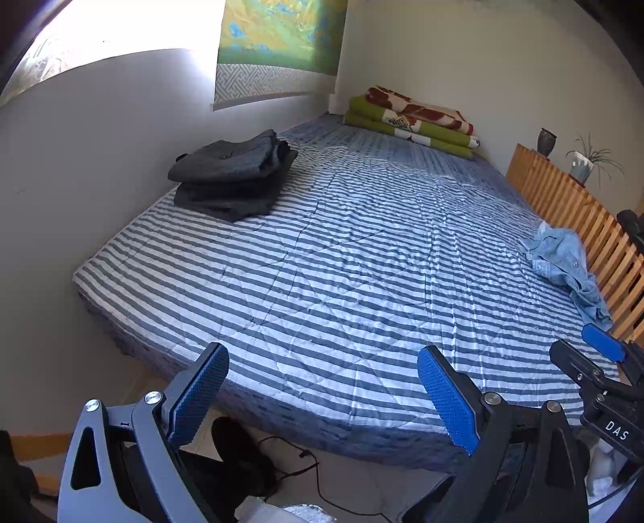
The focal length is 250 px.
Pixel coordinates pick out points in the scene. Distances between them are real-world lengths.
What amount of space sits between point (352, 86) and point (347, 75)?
12.0 centimetres

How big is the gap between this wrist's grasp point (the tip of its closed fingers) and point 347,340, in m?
0.252

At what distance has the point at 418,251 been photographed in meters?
0.551

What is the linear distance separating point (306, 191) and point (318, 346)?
0.494m

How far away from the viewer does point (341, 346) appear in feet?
1.186

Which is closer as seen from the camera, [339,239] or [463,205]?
[339,239]

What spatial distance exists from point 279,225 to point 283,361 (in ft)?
1.100

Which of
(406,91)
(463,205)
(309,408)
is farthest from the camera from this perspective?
(406,91)

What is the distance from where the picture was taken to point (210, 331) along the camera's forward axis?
0.357 m

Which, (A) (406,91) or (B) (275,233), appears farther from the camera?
(A) (406,91)

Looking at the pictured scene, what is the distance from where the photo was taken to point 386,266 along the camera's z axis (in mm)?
501

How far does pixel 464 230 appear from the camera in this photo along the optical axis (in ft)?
2.159

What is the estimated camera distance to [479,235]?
660mm

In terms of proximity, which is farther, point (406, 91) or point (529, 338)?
point (406, 91)

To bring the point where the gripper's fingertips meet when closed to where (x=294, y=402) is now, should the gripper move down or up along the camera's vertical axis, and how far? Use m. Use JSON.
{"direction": "down", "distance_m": 0.141}

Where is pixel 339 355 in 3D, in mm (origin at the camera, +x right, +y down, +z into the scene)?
(26, 124, 350)

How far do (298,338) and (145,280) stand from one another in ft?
1.104

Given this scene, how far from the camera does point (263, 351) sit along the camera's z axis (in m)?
0.344

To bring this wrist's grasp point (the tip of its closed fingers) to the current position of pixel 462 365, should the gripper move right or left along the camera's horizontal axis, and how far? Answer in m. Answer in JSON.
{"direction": "right", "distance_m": 0.229}

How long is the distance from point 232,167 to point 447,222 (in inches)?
24.97

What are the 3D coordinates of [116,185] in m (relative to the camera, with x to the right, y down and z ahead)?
(-0.516, -0.218, 0.434)

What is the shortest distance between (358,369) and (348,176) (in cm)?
69.3

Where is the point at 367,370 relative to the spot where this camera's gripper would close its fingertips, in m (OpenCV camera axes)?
(0.066, 0.108, 0.206)

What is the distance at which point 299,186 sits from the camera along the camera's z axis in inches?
28.80

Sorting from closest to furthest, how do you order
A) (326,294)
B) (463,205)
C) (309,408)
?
(309,408) → (326,294) → (463,205)

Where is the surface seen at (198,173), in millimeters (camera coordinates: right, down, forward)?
(-328, -261, 564)

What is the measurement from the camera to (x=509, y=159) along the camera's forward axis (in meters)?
1.469
